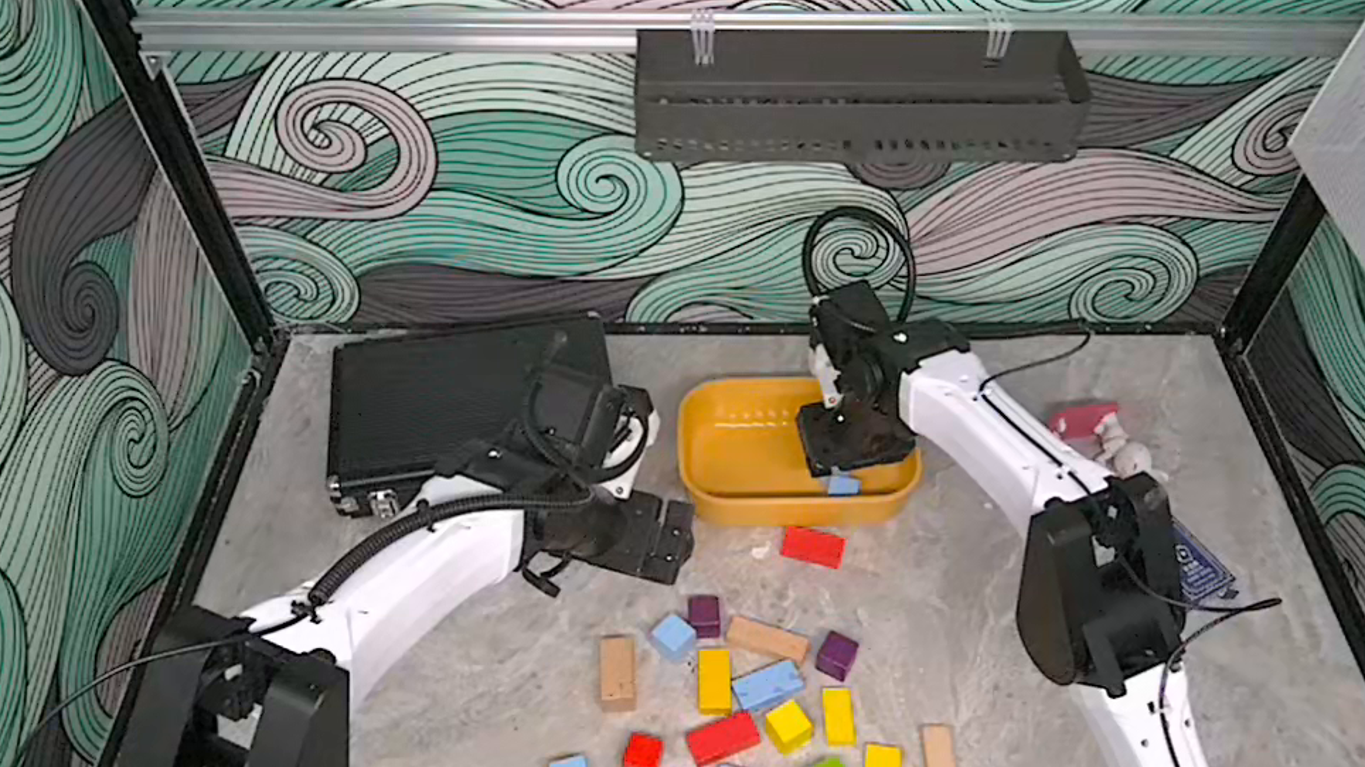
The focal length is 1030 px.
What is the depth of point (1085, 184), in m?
1.12
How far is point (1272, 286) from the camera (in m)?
1.21
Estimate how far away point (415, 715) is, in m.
0.92
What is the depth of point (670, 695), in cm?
94.1
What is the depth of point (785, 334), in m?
1.26
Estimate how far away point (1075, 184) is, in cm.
113.0
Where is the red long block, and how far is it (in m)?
(734, 733), 0.911 m
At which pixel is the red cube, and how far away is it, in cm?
(642, 756), 88.3 cm
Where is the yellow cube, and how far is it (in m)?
(792, 729), 0.896 m
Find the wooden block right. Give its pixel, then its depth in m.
(943, 756), 0.891 m
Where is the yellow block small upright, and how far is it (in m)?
(838, 705), 0.924 m
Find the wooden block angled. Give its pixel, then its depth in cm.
(742, 631), 97.6 cm
